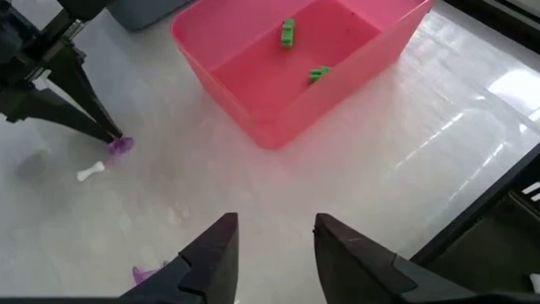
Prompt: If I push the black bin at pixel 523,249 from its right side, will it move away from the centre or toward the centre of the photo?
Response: toward the centre

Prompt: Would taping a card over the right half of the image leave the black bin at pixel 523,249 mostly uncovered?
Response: no

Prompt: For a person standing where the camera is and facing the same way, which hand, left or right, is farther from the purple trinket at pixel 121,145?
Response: right

